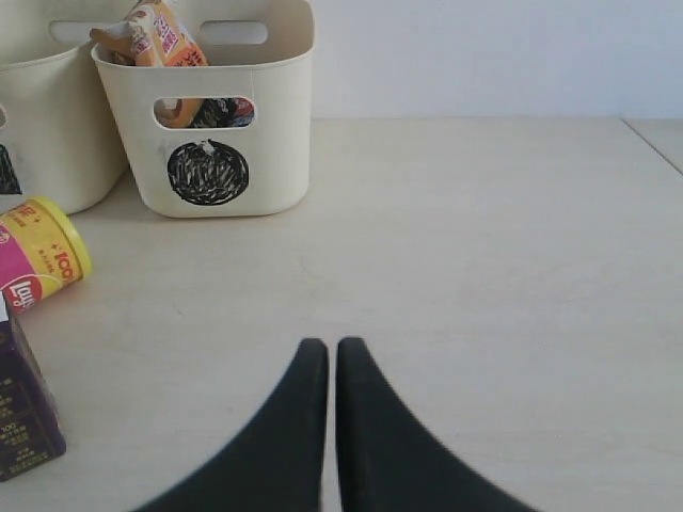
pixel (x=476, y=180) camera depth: 54 centimeters
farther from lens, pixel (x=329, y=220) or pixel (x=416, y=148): Pixel (x=416, y=148)
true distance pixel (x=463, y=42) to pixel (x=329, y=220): 29 centimeters
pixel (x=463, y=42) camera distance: 61 centimeters
